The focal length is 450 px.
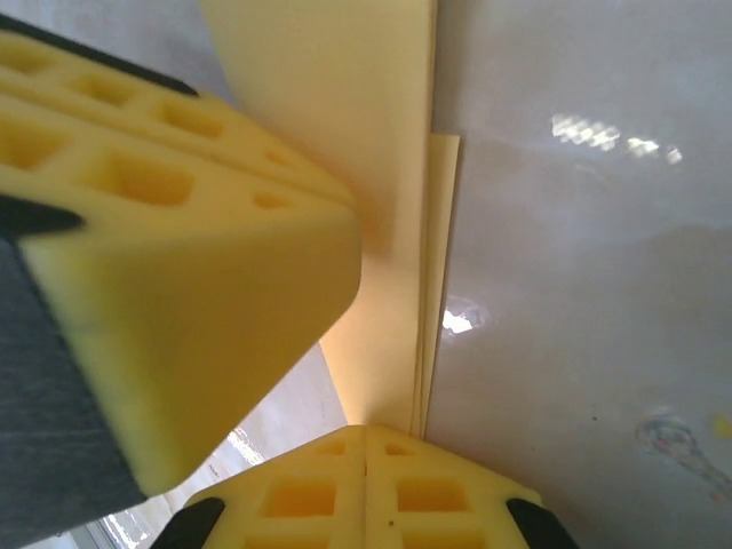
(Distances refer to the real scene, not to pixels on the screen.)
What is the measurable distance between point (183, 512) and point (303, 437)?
5.1cm

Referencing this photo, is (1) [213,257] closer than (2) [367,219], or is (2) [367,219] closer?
(1) [213,257]

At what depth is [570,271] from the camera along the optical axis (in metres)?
0.061

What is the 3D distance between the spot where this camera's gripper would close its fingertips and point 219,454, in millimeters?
69

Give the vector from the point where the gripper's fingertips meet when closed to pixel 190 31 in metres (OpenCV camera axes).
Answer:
(-0.042, -0.093, 0.011)

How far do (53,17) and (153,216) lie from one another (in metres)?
0.161

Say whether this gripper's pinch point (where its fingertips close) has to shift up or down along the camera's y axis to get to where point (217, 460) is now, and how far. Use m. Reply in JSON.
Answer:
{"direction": "down", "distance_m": 0.022}

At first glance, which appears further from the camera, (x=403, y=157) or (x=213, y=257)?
(x=403, y=157)

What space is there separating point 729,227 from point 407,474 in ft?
0.176

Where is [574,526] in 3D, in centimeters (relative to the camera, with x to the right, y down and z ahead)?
(3.2, 3.8, 6.8)

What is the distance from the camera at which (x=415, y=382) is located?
8.2cm

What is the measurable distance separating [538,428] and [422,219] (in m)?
0.037

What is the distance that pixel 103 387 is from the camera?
0.133ft

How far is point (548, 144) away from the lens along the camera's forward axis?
0.059 meters

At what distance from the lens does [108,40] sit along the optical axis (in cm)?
13.1

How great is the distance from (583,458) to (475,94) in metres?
0.055

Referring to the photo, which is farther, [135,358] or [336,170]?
[336,170]

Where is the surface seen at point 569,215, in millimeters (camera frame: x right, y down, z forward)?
(27, -8, 59)

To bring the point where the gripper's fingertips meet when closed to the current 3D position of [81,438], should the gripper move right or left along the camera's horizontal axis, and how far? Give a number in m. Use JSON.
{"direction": "left", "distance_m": 0.028}

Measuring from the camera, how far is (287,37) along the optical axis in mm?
76

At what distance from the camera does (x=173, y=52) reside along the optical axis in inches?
4.34

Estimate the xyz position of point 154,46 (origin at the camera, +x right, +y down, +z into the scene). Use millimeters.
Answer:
(-55, -60, 115)

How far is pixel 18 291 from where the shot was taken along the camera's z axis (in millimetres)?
34

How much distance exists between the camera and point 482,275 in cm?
6.9

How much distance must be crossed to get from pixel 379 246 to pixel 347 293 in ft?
0.044
